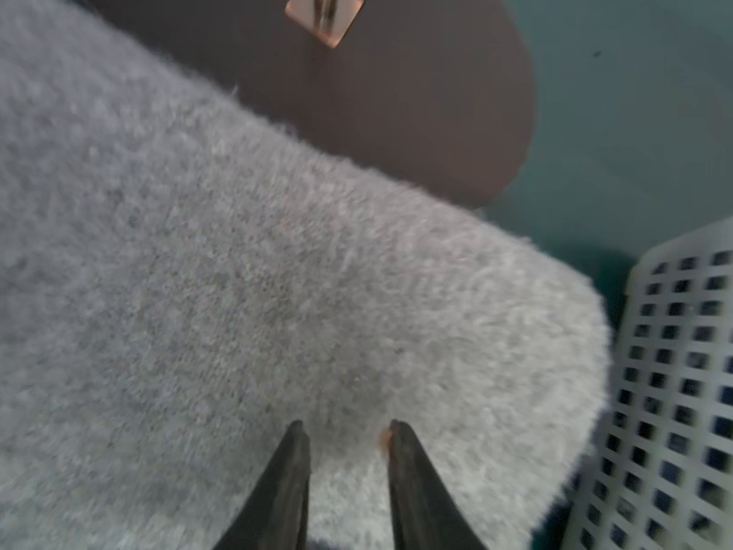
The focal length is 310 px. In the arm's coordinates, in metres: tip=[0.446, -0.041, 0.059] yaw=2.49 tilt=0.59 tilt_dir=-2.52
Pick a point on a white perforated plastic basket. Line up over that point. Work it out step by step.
White perforated plastic basket: at (690, 472)
Where the gripper would land: (351, 437)
Error right in the image ≈ 0.117 m
Error up in the image ≈ -0.014 m
Image right, in the arm's axes = (cos(yaw), sin(yaw)) = (cos(2.49), sin(2.49)) = (-0.795, 0.606)
Image up, in the arm's axes = (-sin(yaw), cos(yaw)) = (-0.606, -0.795)
Move = error right × image right + error up × image up = 0.117 × (-0.795, 0.606) + (-0.014) × (-0.606, -0.795) = (-0.085, 0.082) m
Goal = tip + move = (0.446, -0.041) + (-0.085, 0.082) = (0.361, 0.041) m
Distance to move = √((-0.085)² + 0.082²) = 0.118 m
Lined up to begin with (within 0.02 m)? 0.118 ≥ 0.02, so no
